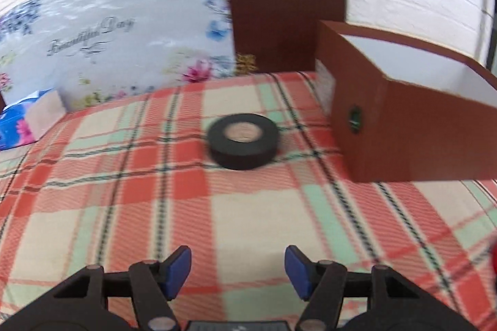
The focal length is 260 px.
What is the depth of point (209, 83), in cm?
38.3
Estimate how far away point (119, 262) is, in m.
0.173
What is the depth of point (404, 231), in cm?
17.7
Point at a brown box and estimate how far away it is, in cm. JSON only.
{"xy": [414, 111], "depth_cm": 15.1}
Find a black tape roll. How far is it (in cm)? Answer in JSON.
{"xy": [243, 141], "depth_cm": 24.6}
